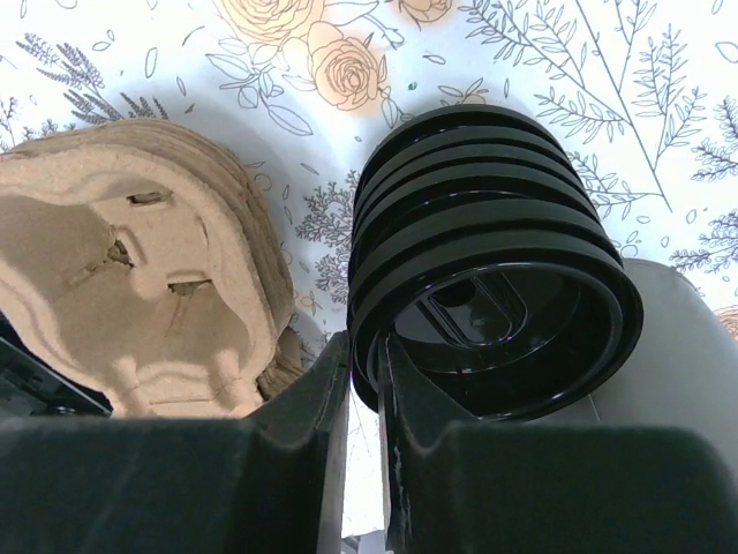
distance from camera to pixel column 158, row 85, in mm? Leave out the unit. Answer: 185
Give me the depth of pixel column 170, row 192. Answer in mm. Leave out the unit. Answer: 184
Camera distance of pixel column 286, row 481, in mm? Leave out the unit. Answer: 49
